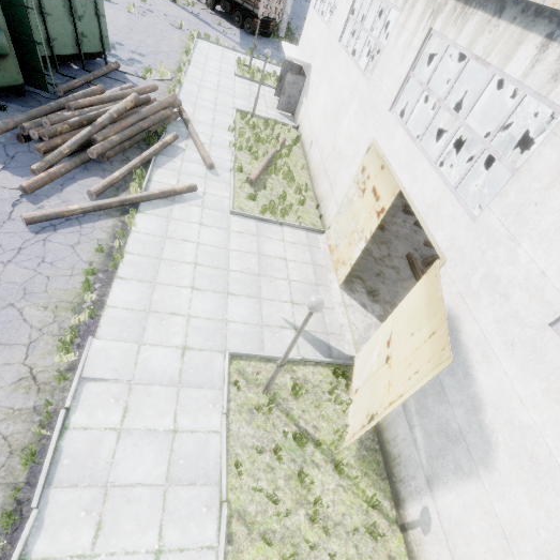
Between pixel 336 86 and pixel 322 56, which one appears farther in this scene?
pixel 322 56

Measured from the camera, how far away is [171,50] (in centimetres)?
2343

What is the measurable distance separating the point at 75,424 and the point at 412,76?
11.6m

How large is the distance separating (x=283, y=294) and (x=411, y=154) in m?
5.26

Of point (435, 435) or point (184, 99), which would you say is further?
point (184, 99)

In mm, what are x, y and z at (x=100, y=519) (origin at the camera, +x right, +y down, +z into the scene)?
(-3020, 4045, 5653)

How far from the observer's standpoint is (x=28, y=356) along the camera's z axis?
23.6ft

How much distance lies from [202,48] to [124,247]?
885 inches

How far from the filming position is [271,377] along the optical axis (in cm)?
764

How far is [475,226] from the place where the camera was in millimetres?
6426

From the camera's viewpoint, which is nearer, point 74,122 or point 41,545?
point 41,545

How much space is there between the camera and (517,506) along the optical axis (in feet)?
15.6

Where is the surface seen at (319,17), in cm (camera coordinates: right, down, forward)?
(225, -1463, 1982)

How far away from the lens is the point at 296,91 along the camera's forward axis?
21.1 m

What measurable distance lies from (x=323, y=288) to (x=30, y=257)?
326 inches

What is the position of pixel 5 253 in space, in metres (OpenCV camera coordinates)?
(-6.85, -0.65, 8.76)

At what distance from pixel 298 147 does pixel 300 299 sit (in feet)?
37.1

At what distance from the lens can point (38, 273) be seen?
8.63 m

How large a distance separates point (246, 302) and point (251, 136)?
1135cm

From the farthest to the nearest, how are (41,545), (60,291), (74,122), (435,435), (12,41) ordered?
1. (12,41)
2. (74,122)
3. (60,291)
4. (435,435)
5. (41,545)

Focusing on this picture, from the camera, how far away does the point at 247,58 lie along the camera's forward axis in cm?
2794

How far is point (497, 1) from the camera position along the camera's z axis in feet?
22.7

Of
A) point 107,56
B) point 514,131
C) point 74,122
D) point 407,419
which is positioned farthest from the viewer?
point 514,131
